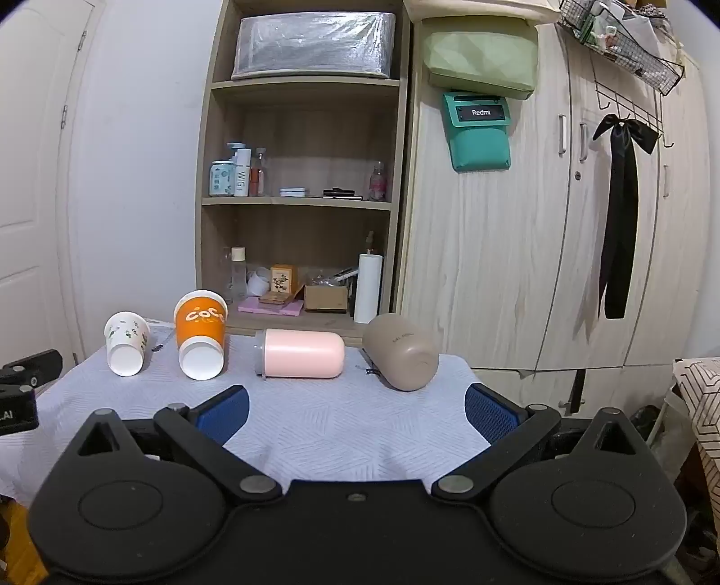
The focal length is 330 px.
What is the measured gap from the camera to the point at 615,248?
57.9 centimetres

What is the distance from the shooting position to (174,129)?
0.991 m

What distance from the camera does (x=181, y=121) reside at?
0.981 m

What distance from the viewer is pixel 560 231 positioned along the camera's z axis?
0.679 metres

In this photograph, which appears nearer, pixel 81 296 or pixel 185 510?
pixel 185 510

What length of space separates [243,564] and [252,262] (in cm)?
108.7

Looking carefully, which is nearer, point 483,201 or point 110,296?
point 483,201

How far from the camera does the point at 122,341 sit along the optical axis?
0.365 m

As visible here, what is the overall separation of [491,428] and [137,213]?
141.3cm

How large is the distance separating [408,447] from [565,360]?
69.7 centimetres

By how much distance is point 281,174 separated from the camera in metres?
0.975

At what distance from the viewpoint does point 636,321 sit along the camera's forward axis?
0.763 metres

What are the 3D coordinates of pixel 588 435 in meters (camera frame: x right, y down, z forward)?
(0.060, 0.032, 0.067)

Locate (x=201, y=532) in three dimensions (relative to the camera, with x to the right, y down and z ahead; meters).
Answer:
(-0.025, 0.035, 0.041)

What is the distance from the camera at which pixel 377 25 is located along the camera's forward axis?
0.577 m

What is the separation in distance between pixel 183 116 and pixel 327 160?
0.616 meters

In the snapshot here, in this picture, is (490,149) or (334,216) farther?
(334,216)

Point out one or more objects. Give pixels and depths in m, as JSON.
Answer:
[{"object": "wardrobe", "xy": [539, 253], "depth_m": 0.697}, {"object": "tan cup", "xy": [399, 351], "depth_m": 0.410}, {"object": "white floral paper cup", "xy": [127, 344], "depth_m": 0.366}, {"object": "orange paper cup", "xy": [201, 334], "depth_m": 0.402}, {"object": "pink cup", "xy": [301, 353], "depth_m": 0.418}]
